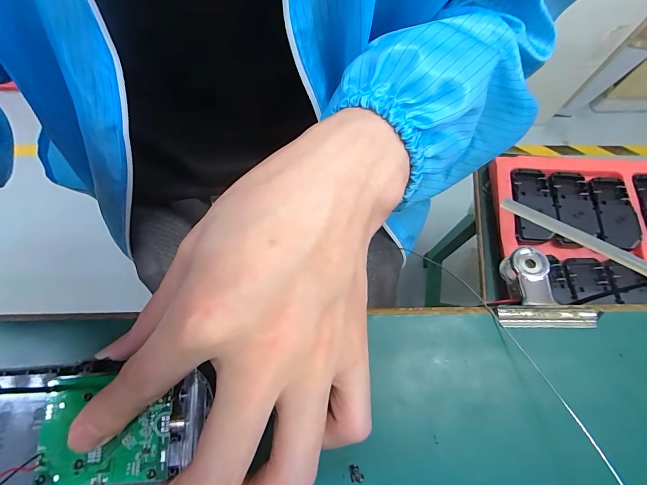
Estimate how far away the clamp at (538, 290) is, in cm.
19.6
